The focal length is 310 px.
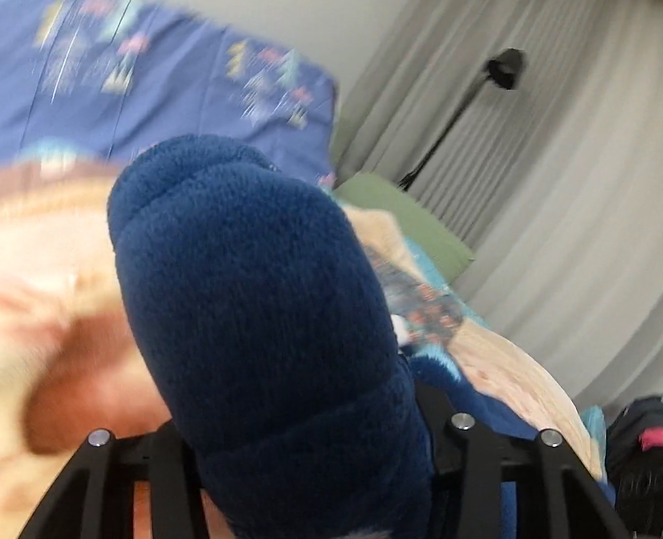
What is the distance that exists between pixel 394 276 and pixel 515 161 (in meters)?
0.821

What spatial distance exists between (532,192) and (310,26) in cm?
100.9

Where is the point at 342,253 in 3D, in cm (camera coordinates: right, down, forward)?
(0.2, -0.3, 6.4)

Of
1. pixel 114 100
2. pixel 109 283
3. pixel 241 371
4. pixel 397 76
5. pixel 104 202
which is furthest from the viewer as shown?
pixel 397 76

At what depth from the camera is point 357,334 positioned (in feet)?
0.213

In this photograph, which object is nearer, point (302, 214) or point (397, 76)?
point (302, 214)

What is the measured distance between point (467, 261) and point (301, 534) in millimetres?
946

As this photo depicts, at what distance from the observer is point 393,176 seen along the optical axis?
1.241 meters

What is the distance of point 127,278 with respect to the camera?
5.5 centimetres

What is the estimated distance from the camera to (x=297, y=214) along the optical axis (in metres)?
0.061

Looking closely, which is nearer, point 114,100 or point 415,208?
point 114,100

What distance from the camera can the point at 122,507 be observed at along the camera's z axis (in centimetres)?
4.8

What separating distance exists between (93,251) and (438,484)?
1.206 ft

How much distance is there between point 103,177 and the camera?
35.1 cm

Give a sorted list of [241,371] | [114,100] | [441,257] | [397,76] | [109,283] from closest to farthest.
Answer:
[241,371] → [109,283] → [114,100] → [441,257] → [397,76]

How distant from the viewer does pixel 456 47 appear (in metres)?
0.957

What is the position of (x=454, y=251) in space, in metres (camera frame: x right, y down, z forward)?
(0.379, -0.056, 0.908)

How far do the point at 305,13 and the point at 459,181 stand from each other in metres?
0.859

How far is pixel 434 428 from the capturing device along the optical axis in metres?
0.076

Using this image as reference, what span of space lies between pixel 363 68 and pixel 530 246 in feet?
3.457

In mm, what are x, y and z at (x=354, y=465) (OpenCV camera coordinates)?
(6, 46, 64)

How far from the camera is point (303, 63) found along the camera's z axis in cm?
91.1

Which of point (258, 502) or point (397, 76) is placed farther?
point (397, 76)
